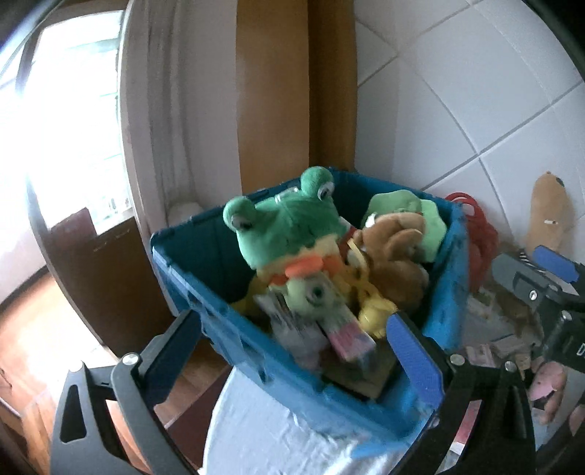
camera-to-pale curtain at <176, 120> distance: 99.1 centimetres.
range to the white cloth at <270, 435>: 30.1 centimetres.
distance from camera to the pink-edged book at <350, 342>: 24.5 centimetres.
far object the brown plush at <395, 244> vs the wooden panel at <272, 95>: The wooden panel.
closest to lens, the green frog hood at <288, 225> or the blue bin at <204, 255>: The green frog hood.
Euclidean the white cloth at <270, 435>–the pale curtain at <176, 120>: 139.8 centimetres.
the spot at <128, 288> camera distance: 109.5 centimetres.
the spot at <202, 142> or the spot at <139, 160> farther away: The spot at <202, 142>.
